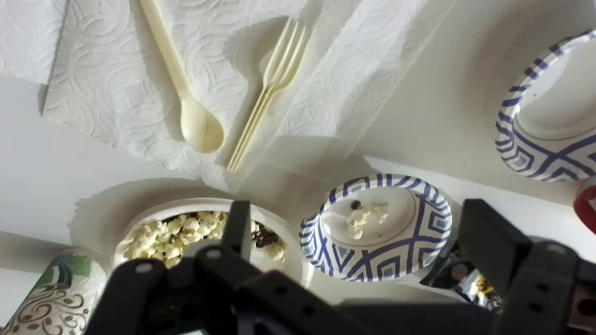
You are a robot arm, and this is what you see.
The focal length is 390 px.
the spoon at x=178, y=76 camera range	297 millimetres.
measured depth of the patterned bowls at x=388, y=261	433 millimetres.
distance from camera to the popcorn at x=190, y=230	395 millimetres.
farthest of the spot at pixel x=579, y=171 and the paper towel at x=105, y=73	The spot at pixel x=579, y=171.
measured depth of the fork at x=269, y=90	317 millimetres.
